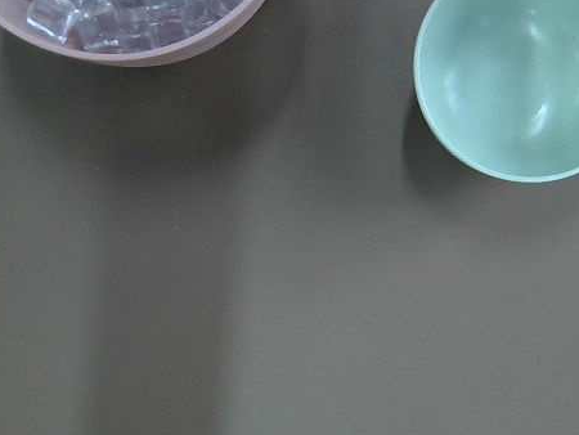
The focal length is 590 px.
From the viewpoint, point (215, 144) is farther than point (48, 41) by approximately sixty-seven millimetres.
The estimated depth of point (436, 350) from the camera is three hundred ninety-five millimetres.
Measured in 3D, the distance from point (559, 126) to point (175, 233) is two hundred sixty-three millimetres.
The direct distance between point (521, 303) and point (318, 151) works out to one hundred seventy-two millimetres.
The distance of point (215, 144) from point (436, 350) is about two hundred four millimetres.
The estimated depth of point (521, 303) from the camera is three hundred ninety-four millimetres.
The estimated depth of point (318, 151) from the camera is four hundred four millimetres.
